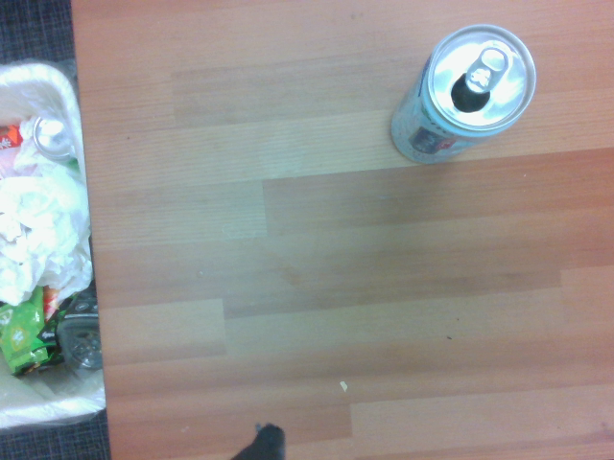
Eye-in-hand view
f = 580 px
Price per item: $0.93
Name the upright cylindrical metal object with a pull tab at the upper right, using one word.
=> Can
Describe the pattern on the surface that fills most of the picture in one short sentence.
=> It has a wood grain pattern of joined strips in varying light and reddish brown shades.
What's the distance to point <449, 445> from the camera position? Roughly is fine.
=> About 413mm.
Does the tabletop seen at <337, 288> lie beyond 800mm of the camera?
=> No.
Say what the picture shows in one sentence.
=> An opened drink can stands on a wooden surface, with a white-lined bin full of rubbish at the left edge.
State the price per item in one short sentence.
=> The price per item is $0.93.
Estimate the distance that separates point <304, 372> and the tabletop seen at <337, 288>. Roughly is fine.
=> About 64mm.
